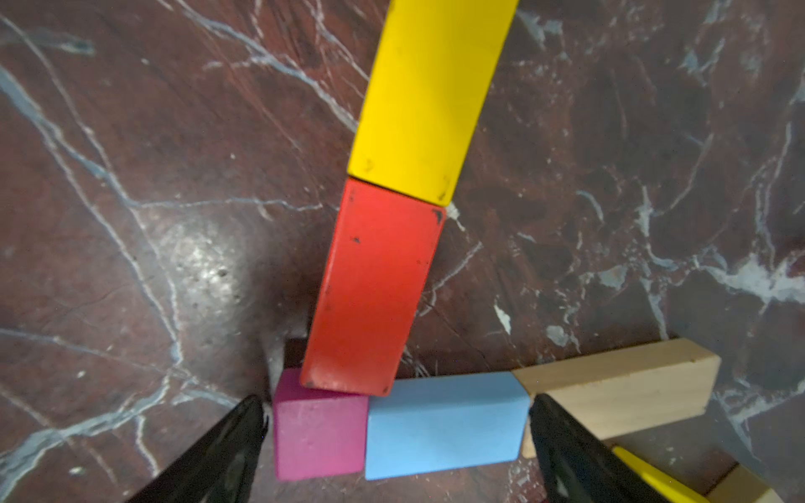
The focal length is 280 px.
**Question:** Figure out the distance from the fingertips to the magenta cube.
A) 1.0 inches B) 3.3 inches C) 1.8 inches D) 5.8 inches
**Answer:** A

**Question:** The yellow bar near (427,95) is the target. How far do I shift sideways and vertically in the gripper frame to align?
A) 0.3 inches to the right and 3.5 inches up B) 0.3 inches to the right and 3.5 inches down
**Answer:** A

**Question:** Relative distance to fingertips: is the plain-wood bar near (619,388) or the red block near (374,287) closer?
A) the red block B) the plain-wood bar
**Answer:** A

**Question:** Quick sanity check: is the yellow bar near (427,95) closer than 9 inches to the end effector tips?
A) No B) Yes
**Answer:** B

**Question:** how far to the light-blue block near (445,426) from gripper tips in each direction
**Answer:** 0.7 inches to the right, 0.4 inches down and 0.0 inches forward

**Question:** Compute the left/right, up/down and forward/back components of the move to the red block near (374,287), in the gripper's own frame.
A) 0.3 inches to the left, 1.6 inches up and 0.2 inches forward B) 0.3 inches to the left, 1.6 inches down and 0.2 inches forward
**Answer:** A

